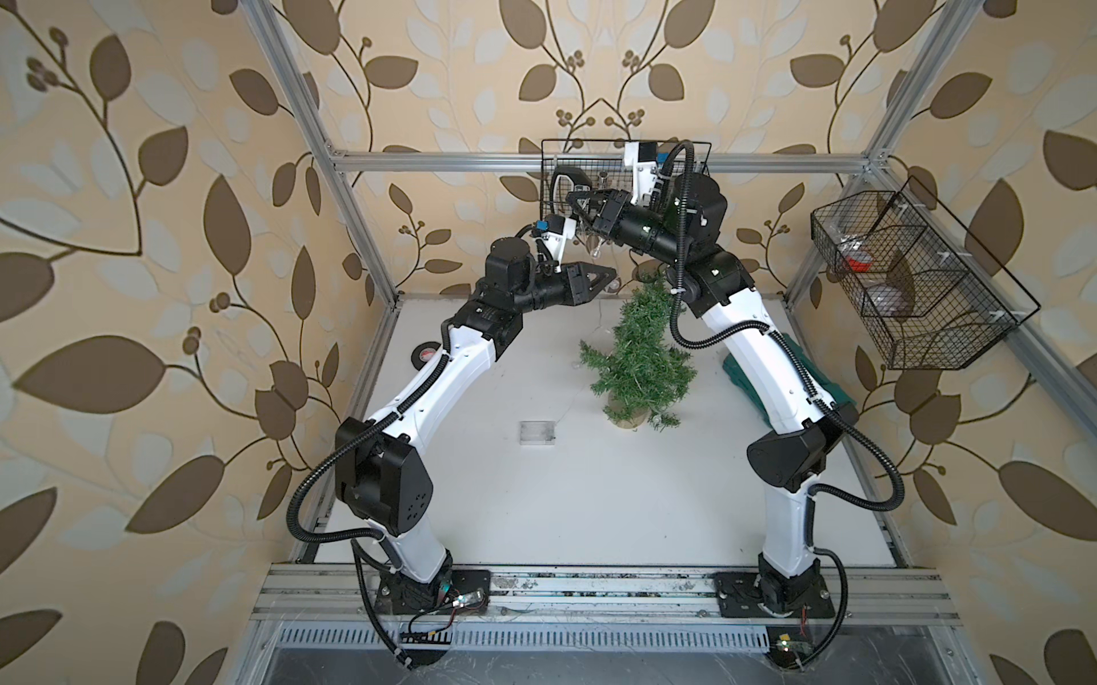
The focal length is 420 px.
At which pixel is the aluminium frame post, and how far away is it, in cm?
(324, 157), 92.1 cm
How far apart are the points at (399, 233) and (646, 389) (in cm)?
76.7
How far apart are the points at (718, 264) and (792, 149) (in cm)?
57.9
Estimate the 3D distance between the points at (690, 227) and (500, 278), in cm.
26.1
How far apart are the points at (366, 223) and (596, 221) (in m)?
0.769
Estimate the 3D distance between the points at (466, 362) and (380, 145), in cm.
66.7
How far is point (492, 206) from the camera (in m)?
1.038
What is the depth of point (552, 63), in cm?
80.4
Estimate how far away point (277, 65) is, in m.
0.784
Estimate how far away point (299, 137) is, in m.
0.885
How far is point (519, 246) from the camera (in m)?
0.597
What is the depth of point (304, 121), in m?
0.859
